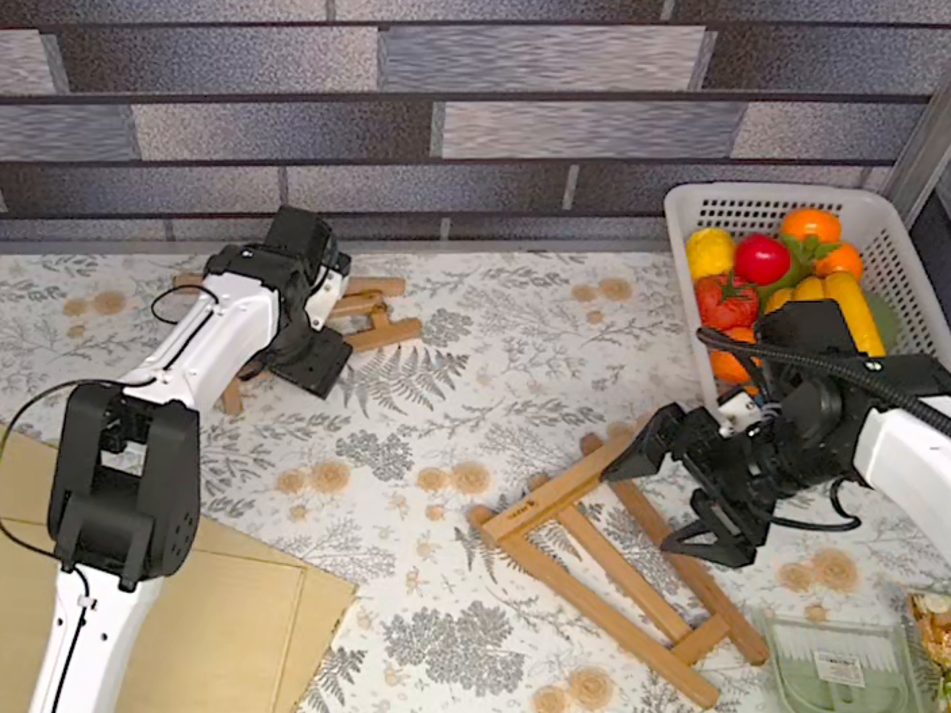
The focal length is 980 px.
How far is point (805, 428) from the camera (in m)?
0.653
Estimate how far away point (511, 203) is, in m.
1.239
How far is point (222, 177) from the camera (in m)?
1.202
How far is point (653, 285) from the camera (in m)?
1.201
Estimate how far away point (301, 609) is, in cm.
92.5
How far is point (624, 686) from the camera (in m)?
0.890
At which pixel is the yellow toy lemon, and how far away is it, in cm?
(709, 254), 114.0 cm
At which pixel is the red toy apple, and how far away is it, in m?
(762, 259), 1.090 m
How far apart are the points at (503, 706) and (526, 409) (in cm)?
33.0
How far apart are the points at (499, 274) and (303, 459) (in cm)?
35.8
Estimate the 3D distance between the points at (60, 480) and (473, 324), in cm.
60.1
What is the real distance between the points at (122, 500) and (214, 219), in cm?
63.6
